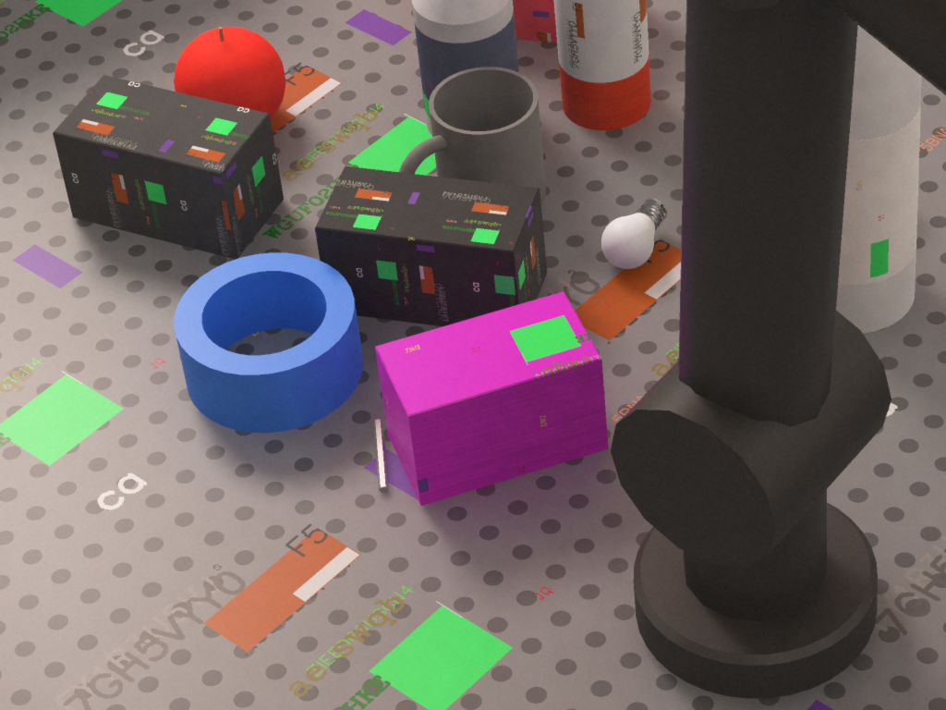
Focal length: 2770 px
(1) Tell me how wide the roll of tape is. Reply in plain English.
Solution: Roughly 0.11 metres.
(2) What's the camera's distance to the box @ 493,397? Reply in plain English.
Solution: Somewhere near 1.57 metres.
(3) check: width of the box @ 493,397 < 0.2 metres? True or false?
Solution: true
